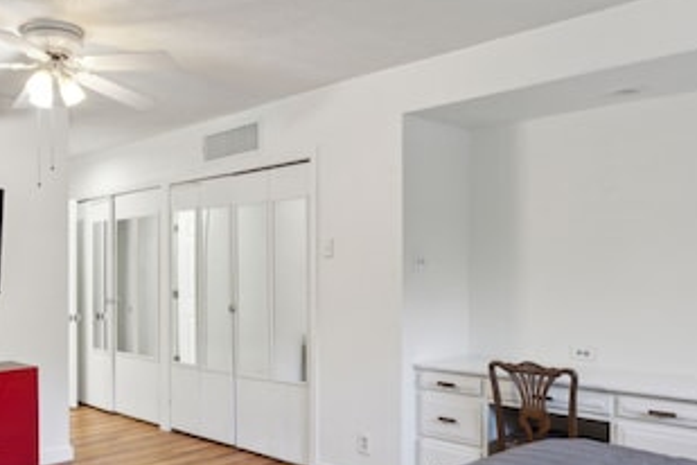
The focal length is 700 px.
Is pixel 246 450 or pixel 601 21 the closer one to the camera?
pixel 601 21

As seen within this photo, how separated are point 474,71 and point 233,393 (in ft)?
9.20

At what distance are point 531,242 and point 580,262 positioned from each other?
31cm

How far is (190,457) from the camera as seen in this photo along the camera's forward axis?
478cm

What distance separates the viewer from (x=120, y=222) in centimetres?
606

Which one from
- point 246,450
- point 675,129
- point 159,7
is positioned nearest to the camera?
point 159,7

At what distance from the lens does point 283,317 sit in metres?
4.85

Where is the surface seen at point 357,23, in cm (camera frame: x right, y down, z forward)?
(2, -98, 347)

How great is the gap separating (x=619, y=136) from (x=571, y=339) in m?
1.16

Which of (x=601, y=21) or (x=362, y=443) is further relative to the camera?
(x=362, y=443)

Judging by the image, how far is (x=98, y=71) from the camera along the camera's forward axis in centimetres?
350

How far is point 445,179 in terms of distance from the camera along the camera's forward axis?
179 inches

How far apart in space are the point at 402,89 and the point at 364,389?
1.78 metres

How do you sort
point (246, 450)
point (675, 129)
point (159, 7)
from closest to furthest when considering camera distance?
point (159, 7) < point (675, 129) < point (246, 450)

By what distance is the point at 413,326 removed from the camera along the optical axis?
4.20m

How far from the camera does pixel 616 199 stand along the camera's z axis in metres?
4.23

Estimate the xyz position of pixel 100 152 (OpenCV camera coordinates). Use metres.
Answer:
(-2.29, -0.75, 6.19)

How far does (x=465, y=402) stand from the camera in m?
3.99

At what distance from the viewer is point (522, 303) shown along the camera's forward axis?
14.7 ft

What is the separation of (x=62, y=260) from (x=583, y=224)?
324 cm

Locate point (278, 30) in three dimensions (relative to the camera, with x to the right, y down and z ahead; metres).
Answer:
(-0.36, -0.98, 3.46)

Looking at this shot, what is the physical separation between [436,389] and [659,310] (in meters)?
1.21
